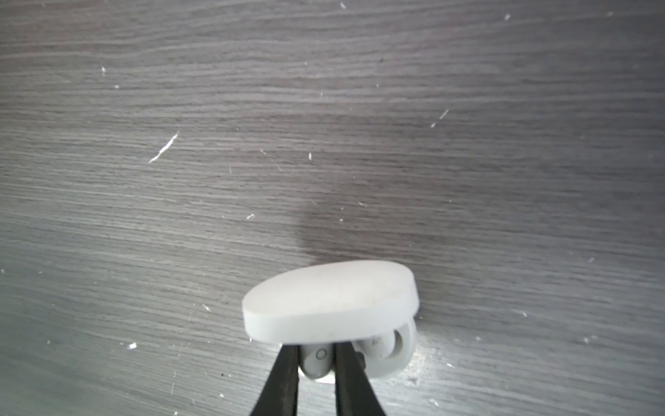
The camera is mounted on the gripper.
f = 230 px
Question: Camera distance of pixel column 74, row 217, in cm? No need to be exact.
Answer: 15 centimetres

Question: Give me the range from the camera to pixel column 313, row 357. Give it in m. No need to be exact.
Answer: 0.08 metres

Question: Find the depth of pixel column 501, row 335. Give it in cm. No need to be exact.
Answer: 10 centimetres

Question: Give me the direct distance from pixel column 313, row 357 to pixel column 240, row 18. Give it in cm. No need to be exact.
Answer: 14 centimetres

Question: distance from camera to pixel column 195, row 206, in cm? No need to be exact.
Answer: 13 centimetres

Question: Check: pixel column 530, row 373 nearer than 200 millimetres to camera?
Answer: Yes

